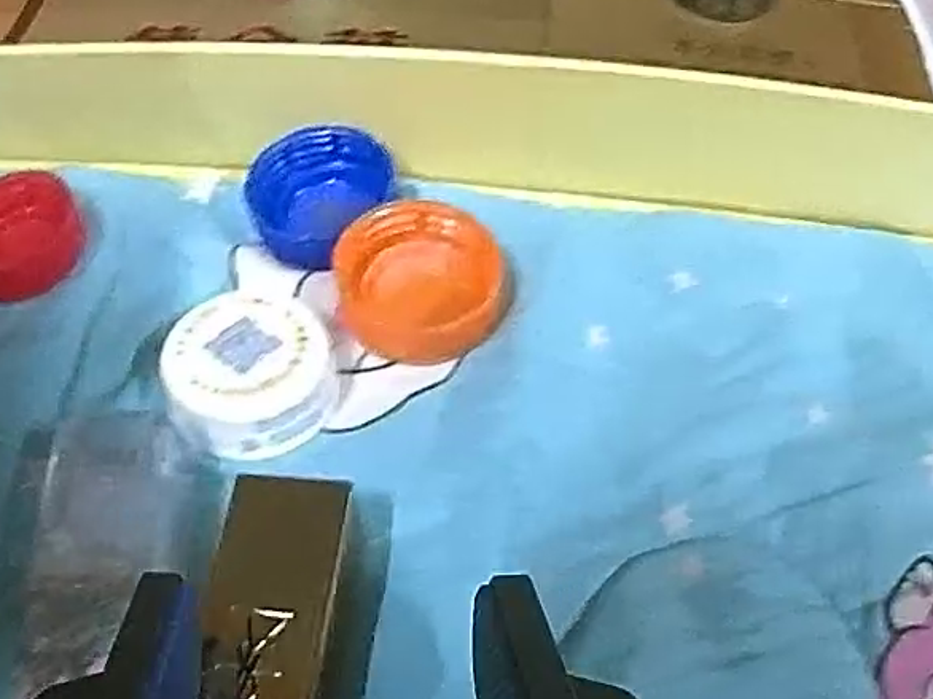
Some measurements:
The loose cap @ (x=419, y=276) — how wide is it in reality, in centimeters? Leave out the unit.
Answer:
3.2
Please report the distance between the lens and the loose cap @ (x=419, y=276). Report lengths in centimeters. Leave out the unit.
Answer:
17.7
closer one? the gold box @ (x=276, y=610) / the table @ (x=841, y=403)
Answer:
gold box
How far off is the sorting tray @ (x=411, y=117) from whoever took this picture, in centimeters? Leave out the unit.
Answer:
19.2
